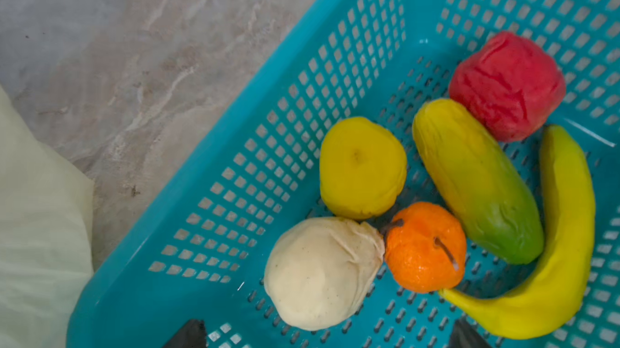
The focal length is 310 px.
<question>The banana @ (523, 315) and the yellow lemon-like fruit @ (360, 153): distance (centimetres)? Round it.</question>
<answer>approximately 14 centimetres</answer>
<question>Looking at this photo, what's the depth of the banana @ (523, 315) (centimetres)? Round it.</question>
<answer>approximately 20 centimetres</answer>
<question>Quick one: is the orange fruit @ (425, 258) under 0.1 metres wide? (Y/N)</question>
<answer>Y</answer>
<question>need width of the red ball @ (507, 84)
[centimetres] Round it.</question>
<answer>approximately 6 centimetres</answer>
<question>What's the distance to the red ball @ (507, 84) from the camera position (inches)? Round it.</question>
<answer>approximately 8 inches</answer>
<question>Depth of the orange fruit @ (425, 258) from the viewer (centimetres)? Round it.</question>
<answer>approximately 20 centimetres</answer>
